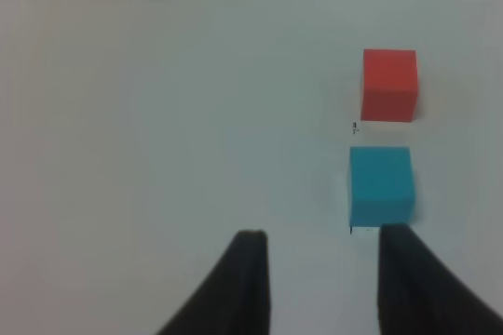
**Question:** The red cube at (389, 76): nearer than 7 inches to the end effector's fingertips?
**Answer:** no

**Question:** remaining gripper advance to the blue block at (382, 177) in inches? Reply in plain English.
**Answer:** Roughly 8.7 inches.

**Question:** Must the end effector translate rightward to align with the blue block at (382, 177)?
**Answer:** yes

